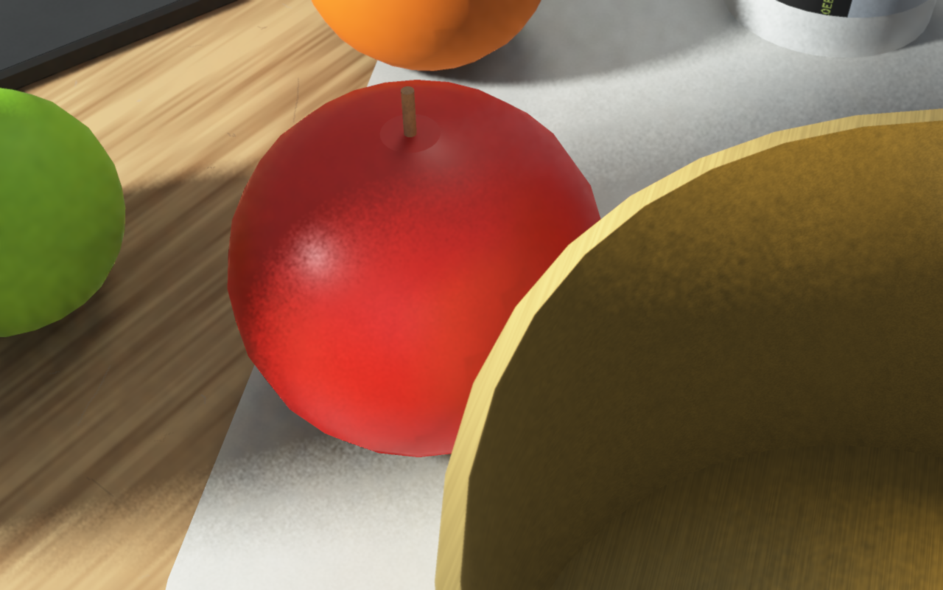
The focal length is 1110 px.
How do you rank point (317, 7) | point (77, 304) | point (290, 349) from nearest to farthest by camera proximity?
point (290, 349) → point (77, 304) → point (317, 7)

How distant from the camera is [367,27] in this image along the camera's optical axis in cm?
31.8

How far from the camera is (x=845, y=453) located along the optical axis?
0.250 metres

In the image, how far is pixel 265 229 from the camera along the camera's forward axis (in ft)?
0.705

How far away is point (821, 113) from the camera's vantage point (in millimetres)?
336

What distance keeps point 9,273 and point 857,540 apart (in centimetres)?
19.3

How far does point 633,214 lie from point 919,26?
0.763ft

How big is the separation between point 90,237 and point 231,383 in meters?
0.047

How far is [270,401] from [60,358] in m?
0.056

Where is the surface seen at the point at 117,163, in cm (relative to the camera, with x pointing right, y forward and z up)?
(-10.3, 32.5, 3.8)

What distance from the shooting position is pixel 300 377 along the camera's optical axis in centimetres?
21.6

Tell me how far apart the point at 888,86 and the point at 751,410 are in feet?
0.514

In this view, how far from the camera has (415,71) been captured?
35.2 centimetres

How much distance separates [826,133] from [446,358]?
7.8cm

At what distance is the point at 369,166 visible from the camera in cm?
21.0

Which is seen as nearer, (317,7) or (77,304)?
(77,304)

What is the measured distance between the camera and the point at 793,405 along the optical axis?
23.9 centimetres

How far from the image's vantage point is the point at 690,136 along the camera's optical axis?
1.081ft

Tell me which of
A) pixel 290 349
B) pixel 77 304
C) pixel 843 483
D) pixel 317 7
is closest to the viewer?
pixel 290 349

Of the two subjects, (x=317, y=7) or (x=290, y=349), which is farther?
(x=317, y=7)

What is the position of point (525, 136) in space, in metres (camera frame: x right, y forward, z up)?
(0.011, 0.222, 0.032)

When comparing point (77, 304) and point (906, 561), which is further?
point (77, 304)

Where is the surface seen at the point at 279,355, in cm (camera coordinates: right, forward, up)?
(-3.7, 21.7, -1.2)
